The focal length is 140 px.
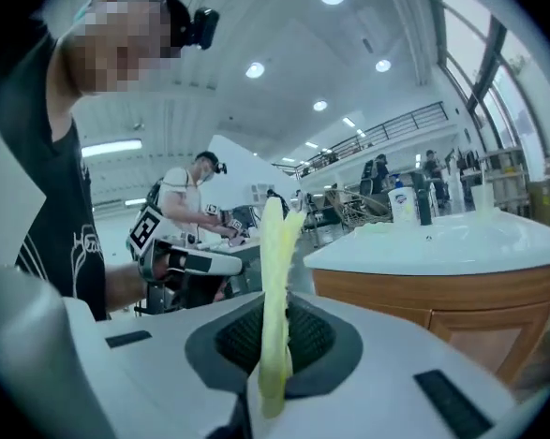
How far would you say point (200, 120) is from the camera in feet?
6.678

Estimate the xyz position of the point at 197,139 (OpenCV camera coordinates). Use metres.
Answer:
(-1.631, -1.666, 2.550)

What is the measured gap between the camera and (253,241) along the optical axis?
1008 mm

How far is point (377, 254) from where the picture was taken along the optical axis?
275 millimetres

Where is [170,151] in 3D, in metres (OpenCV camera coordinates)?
(-2.339, -1.538, 2.618)

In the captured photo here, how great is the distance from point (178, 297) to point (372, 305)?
0.369 metres

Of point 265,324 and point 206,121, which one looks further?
point 206,121

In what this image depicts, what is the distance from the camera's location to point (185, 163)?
9.945 feet

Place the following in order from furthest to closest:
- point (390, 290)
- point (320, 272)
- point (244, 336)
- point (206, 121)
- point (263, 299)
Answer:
1. point (206, 121)
2. point (320, 272)
3. point (390, 290)
4. point (263, 299)
5. point (244, 336)

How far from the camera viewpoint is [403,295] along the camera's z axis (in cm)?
19.3

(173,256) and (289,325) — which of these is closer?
(289,325)

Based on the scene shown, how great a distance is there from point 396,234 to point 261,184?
4275 mm

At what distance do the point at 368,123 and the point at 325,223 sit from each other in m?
5.317

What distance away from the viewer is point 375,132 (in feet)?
14.043

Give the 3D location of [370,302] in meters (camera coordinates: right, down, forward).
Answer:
(0.211, 0.185, 0.249)

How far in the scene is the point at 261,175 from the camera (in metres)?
4.478

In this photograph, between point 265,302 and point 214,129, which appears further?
point 214,129

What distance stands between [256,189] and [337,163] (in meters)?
3.941

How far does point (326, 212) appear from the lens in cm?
198.4

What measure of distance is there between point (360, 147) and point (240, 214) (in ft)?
18.088

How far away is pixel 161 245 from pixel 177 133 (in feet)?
10.303

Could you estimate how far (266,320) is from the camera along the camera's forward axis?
8.6 centimetres

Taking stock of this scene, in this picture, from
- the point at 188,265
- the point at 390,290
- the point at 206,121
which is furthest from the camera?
the point at 206,121
